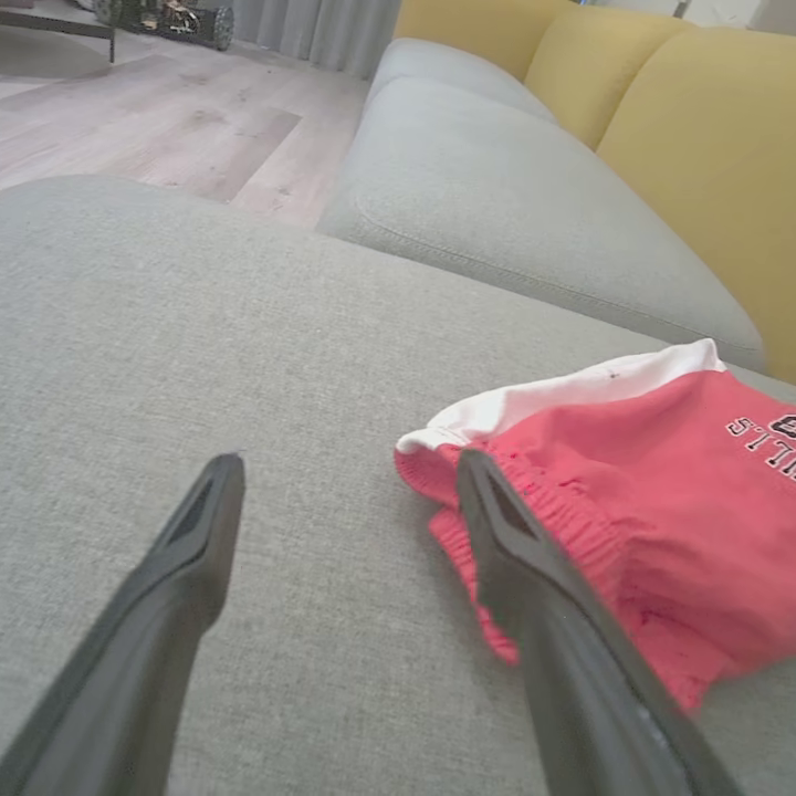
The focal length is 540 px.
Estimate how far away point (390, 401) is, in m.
0.264
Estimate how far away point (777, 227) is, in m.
0.727
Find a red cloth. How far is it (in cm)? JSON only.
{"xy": [728, 460], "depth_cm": 27.0}
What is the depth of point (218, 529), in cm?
8.7
